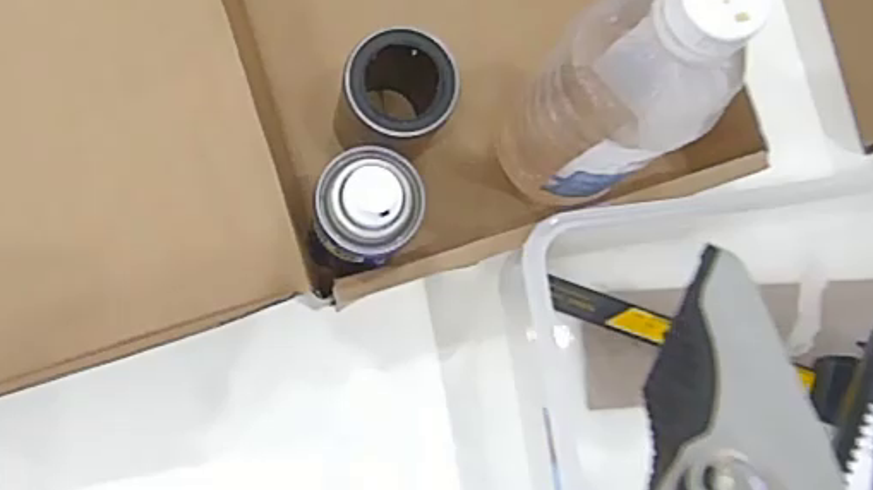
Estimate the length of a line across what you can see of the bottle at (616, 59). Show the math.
True size ≈ 5.9 cm
Endpoints: (585, 12), (675, 147)
Size in the image = sqrt((675 - 585)^2 + (147 - 12)^2) = 162 px
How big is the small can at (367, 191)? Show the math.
True size ≈ 4.9 cm
Endpoints: (367, 146), (367, 269)
Size in the image = 269 - 146 = 123 px
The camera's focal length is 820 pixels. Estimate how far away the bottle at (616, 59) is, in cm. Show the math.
Distance from the camera = focal length * true size / size in the image = 820 * 5.9 / 162 = 29.9 cm
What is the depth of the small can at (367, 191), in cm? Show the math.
Distance from the camera = focal length * true size / size in the image = 820 * 4.9 / 123 = 32.7 cm
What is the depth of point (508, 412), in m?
0.413
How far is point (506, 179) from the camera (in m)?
0.426
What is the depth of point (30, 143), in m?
0.376
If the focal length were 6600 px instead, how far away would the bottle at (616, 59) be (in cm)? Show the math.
Distance from the camera = focal length * true size / size in the image = 6600 * 5.9 / 162 = 240.4 cm
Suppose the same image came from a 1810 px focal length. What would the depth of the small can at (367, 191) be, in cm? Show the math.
Distance from the camera = focal length * true size / size in the image = 1810 * 4.9 / 123 = 72.1 cm
